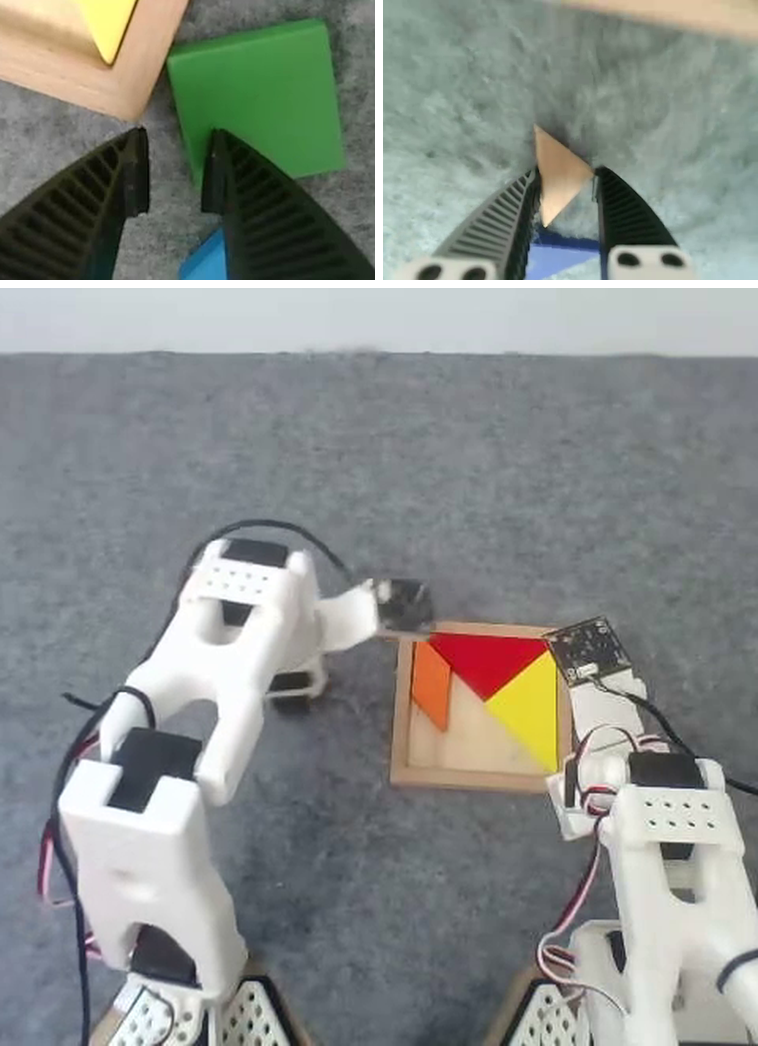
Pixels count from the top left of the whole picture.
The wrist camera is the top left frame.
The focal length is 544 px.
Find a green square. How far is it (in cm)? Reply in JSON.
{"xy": [261, 92], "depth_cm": 12.2}
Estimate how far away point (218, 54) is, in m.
0.119
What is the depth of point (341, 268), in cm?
8.5
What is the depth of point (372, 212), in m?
0.139
